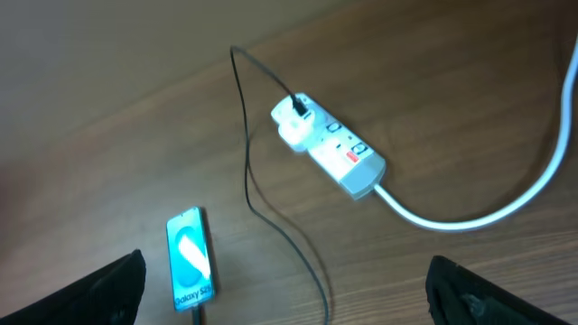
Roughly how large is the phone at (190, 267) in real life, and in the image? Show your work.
Physical size ≈ 14.6 cm
Endpoints: (185, 211), (195, 306)
Size in the image = √((195 - 185)² + (306 - 211)²) = 96 px
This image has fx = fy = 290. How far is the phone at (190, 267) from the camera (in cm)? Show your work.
Depth = focal length × physical size / size in the image = 290 × 14.6 / 96 = 44.1 cm
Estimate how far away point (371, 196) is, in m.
0.39
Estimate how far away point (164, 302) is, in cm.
43.3
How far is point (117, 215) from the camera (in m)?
0.55
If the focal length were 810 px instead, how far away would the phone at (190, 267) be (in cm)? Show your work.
Depth = focal length × physical size / size in the image = 810 × 14.6 / 96 = 123.2 cm
